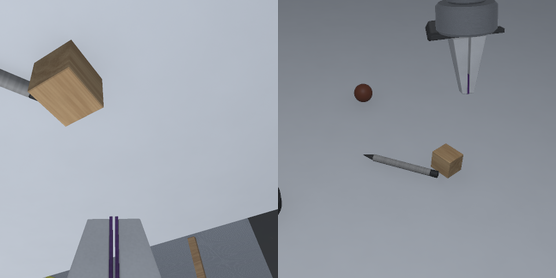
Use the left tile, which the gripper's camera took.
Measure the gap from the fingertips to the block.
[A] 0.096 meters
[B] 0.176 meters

A

